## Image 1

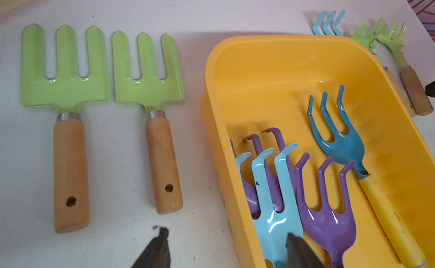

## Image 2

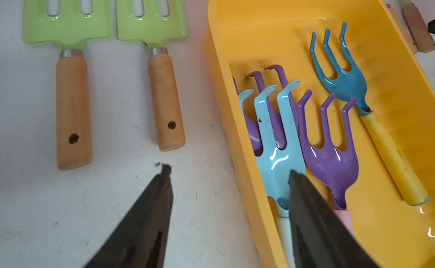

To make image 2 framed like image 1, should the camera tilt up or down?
up
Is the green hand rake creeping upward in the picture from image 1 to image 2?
yes
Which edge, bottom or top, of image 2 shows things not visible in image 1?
bottom
